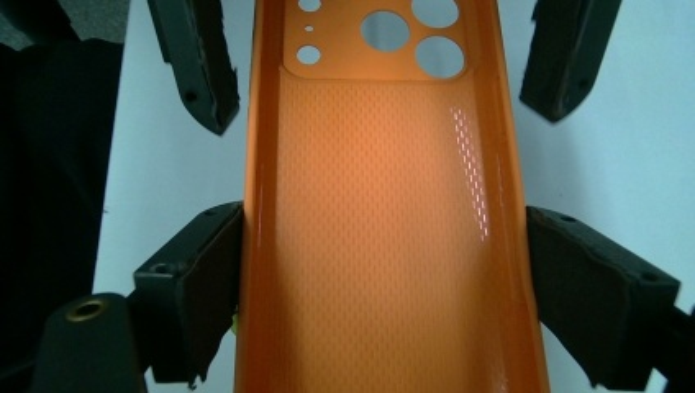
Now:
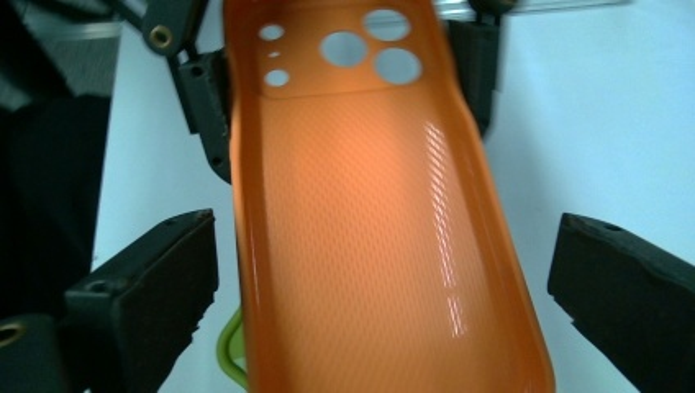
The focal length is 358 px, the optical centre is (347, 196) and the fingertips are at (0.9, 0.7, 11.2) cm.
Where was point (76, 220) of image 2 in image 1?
[83, 172]
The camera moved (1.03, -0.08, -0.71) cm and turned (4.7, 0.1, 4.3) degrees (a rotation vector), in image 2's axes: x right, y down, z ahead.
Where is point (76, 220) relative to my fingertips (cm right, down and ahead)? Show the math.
Same point in image 1: (83, 172)
Lens distortion: small
Corrected for the turn = (83, 172) rotated by (-4.7, -0.1, -4.3) degrees = (82, 221)
Disparity in x = 82 - 76 = 6 px, too small to triangulate
Estimated depth ~ 23.8 cm
Right of the camera ~ -18.2 cm
Down from the camera ~ 1.6 cm
Offset = (right, down, depth) - fingertips = (-18.2, 1.6, 23.8) - (0.9, 0.7, 11.2) = (-19.1, 0.9, 12.6) cm
Between the fingers? no
